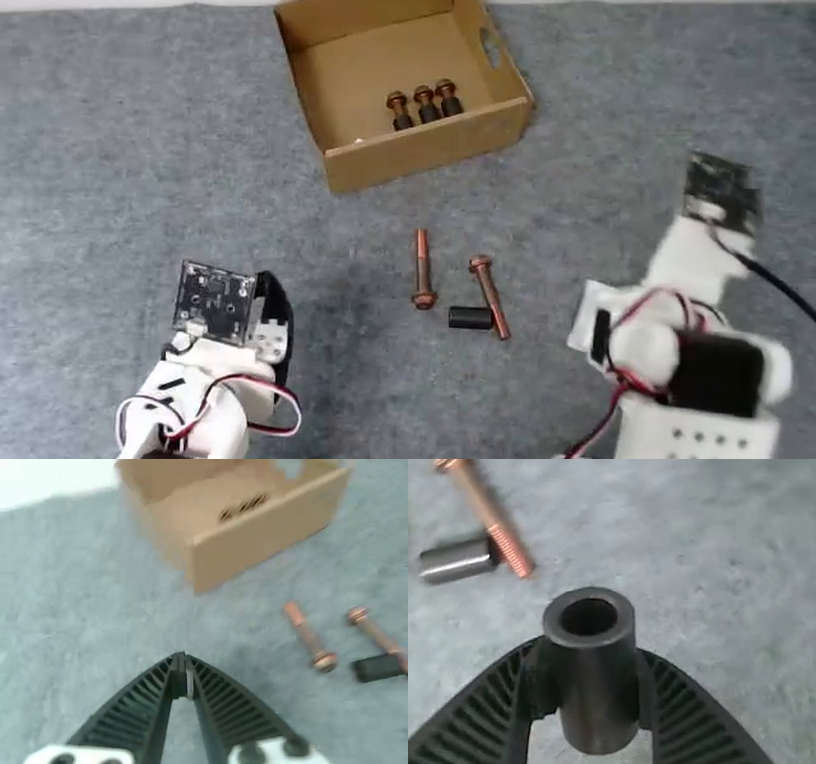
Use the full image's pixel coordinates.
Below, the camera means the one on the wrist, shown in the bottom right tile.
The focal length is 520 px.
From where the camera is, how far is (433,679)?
0.900ft

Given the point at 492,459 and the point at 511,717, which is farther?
the point at 492,459

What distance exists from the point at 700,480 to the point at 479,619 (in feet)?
0.431

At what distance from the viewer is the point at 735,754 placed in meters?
0.094

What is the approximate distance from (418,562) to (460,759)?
0.187 m

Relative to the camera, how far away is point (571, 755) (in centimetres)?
27.2

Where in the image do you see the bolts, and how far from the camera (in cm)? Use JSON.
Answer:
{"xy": [483, 508], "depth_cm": 25.4}

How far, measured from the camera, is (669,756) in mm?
96

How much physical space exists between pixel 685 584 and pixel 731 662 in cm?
4.5

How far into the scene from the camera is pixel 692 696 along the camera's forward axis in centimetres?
11.1

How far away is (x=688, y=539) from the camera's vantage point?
0.255 meters

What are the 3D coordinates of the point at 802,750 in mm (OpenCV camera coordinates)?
(93, 68, 259)

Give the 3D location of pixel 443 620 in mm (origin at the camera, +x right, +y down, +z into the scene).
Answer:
(-86, 5, 271)

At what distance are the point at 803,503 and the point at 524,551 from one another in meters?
0.139

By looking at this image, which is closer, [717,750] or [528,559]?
[717,750]

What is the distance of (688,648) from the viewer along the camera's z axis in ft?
0.854

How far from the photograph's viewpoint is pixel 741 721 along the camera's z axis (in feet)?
0.857
